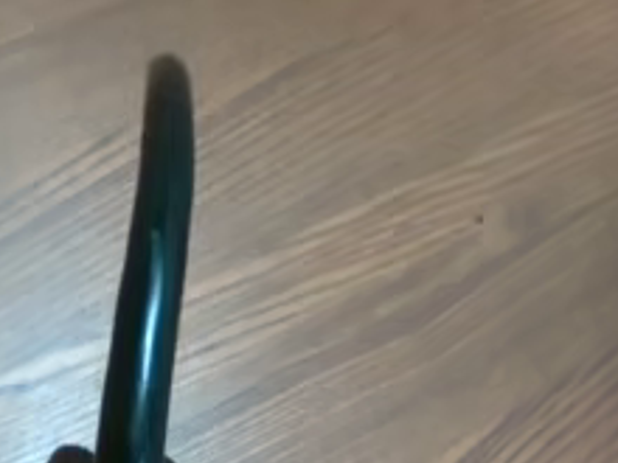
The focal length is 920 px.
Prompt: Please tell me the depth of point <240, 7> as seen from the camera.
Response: 691 millimeters

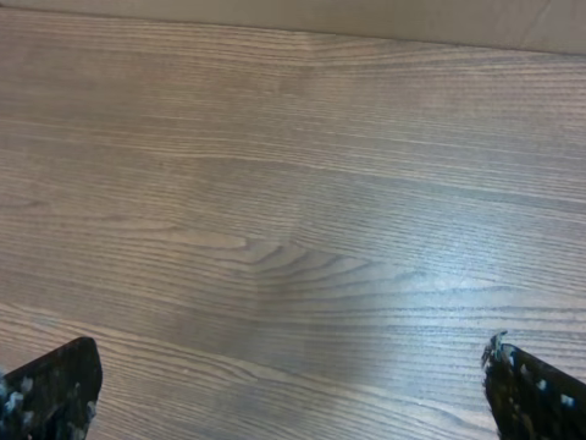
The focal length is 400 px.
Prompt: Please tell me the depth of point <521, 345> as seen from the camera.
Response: 367 millimeters

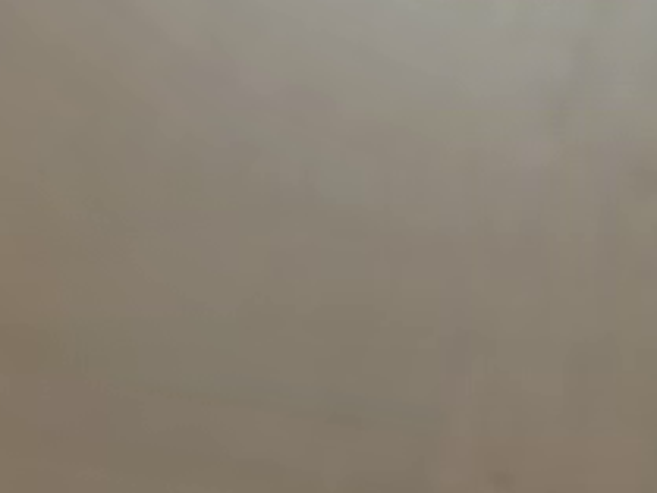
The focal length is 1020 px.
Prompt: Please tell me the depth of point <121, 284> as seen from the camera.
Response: 588 millimeters

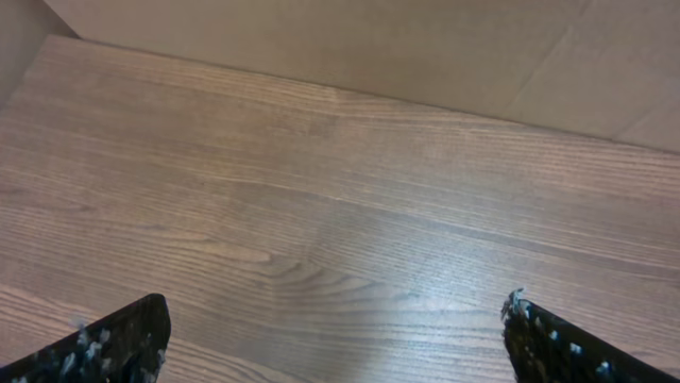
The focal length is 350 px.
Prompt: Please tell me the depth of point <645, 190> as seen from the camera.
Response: 437 millimeters

